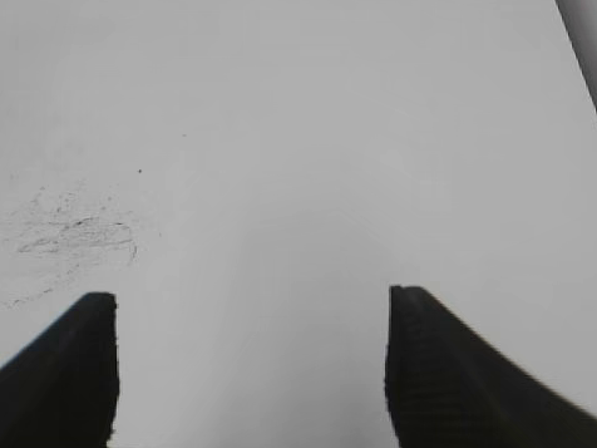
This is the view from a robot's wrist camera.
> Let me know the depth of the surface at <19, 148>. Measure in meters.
Depth: 0.433 m.
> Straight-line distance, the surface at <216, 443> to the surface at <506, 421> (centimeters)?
Roughly 28.5 cm.
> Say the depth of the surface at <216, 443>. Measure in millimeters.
Approximately 336 mm.
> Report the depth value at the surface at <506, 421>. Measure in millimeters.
That's 77 mm.
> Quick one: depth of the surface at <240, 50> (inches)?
About 20.1 in.
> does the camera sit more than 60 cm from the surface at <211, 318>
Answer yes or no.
no
